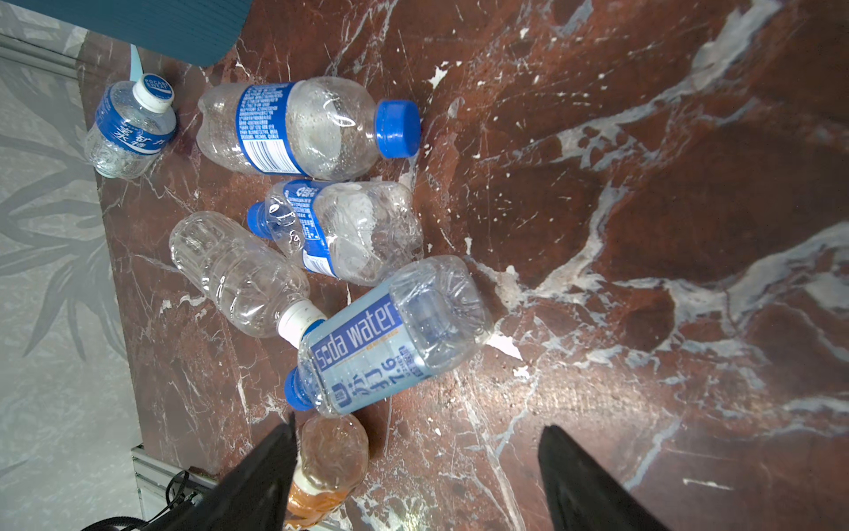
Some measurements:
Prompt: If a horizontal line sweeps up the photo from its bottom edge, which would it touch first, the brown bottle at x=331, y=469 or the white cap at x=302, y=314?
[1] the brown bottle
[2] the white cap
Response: [1]

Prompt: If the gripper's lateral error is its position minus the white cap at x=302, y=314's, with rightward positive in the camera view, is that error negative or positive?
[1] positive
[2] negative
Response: [1]

